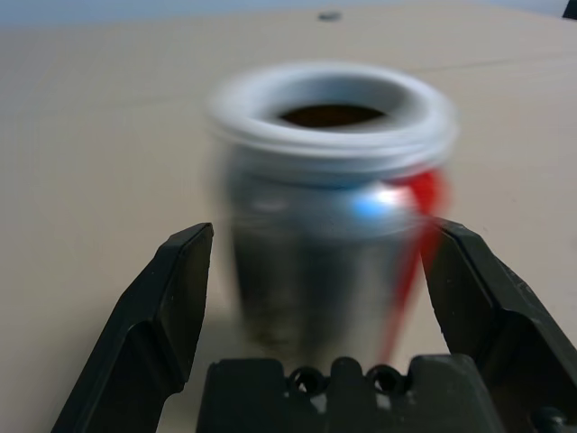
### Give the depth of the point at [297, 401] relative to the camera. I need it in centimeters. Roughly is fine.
About 6cm.

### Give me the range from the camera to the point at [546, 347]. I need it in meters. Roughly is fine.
About 0.07m.

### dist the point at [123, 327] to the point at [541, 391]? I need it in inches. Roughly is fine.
About 3in.

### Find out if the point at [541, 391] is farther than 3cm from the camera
Yes.

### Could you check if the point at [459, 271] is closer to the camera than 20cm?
Yes.

